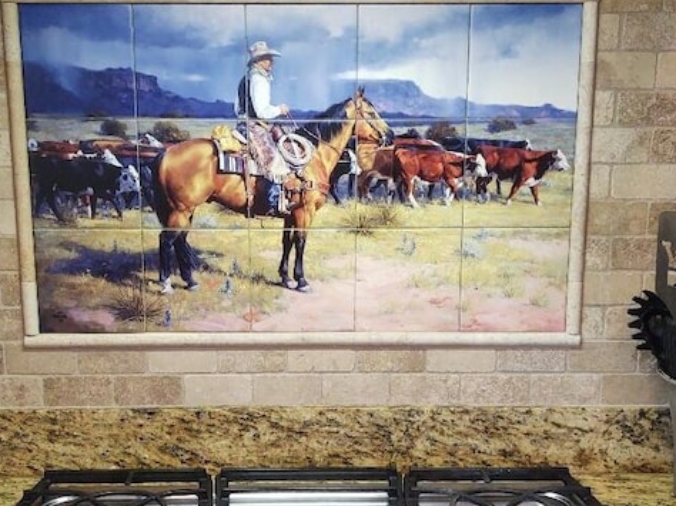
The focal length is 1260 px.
Query: How long is the desert landscape painting in reality? Give it in cm.
Result: 68 cm
Query: Report the depth value at the desert landscape painting. Give it in cm.
Result: 152 cm
